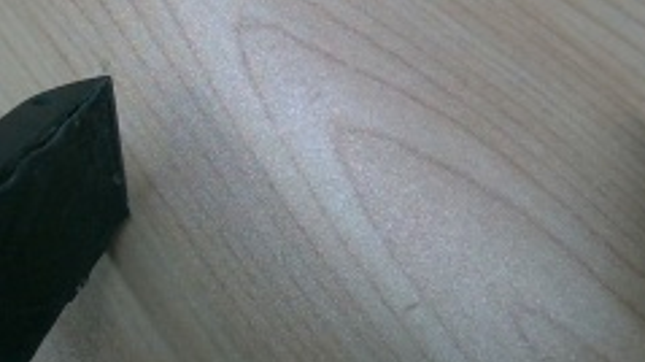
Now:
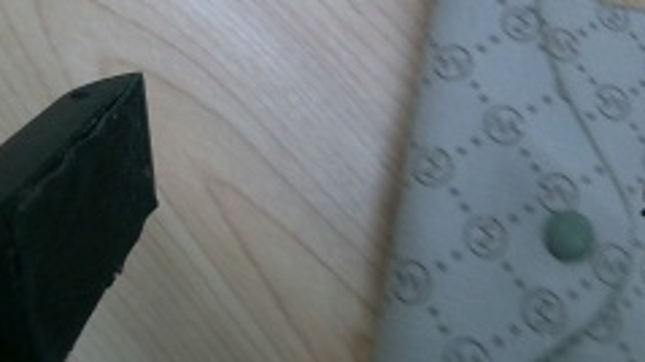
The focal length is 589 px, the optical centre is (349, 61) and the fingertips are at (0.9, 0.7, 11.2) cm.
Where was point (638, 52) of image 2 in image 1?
out of view
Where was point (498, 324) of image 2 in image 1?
out of view
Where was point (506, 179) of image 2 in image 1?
out of view
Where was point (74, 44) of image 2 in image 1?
[295, 107]
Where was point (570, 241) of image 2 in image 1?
out of view
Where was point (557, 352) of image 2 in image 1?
out of view
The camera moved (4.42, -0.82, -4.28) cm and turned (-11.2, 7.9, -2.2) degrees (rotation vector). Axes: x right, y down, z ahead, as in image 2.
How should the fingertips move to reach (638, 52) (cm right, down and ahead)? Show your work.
Match in image 1: out of view, so can't triangulate
Depth: about 14.5 cm
Right of the camera = (x - centre x) * depth / focal length = (638 - 349) * 14.5 / 589 = 7.1 cm
Down from the camera = (y - centre y) * depth / focal length = (52 - 61) * 14.5 / 589 = -0.2 cm
From the fingertips = (right, down, depth) - fingertips = (7.1, -0.2, 14.5) - (0.9, 0.7, 11.2) = (6.2, -0.9, 3.3) cm
Would closing now pinch that exact spot? no
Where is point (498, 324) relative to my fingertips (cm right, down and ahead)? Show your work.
Match in image 1: out of view, so can't triangulate
Depth: about 11.4 cm
Right of the camera = (x - centre x) * depth / focal length = (498 - 349) * 11.4 / 589 = 2.9 cm
Down from the camera = (y - centre y) * depth / focal length = (324 - 61) * 11.4 / 589 = 5.1 cm
From the fingertips = (right, down, depth) - fingertips = (2.9, 5.1, 11.4) - (0.9, 0.7, 11.2) = (2.0, 4.4, 0.2) cm
Would closing now pinch that exact spot? no
